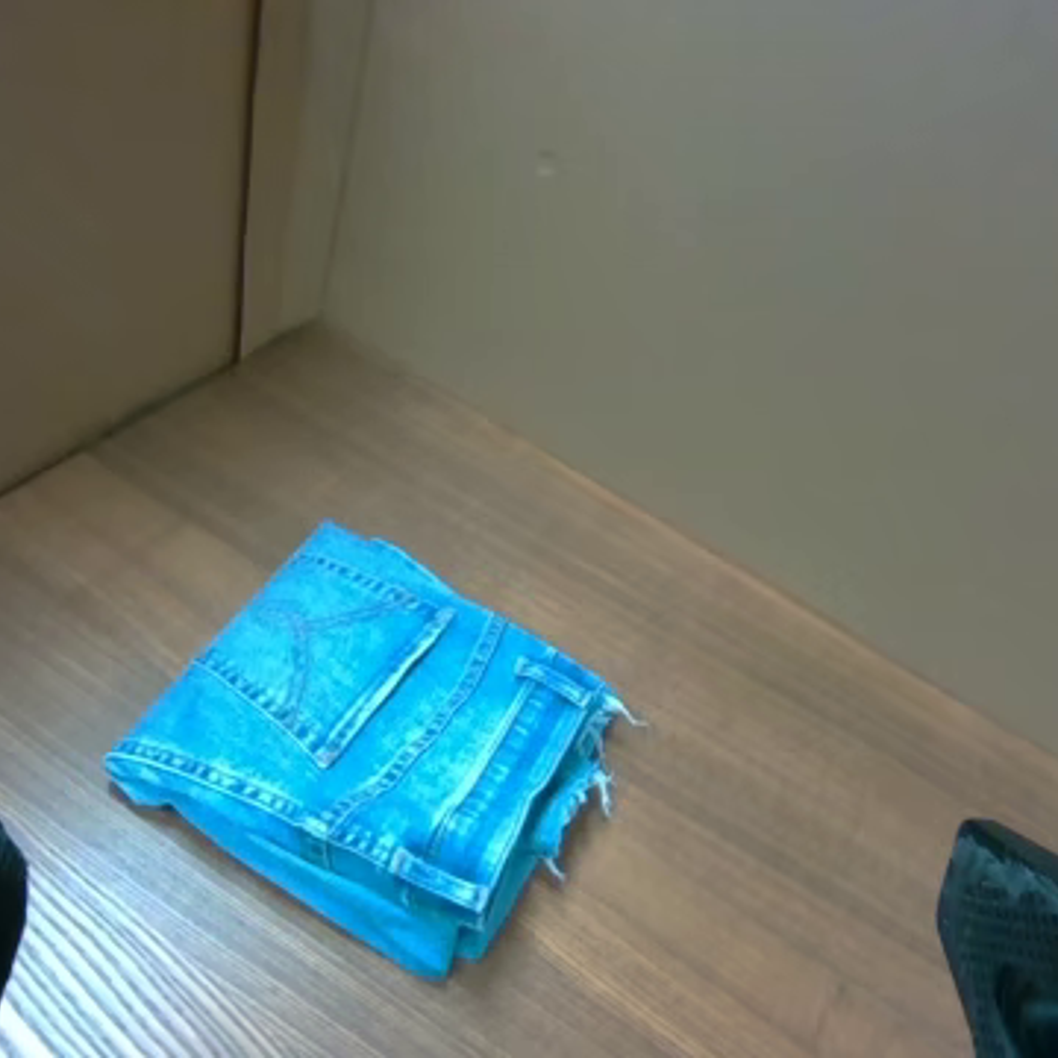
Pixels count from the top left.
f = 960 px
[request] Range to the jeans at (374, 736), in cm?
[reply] The jeans at (374, 736) sits about 55.3 cm away.
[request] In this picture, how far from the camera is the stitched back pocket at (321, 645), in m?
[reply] The stitched back pocket at (321, 645) sits about 0.586 m away.
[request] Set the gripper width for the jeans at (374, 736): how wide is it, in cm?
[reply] Around 23.8 cm across.
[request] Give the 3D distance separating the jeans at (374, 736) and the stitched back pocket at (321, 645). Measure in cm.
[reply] Best guess: 6.9 cm.
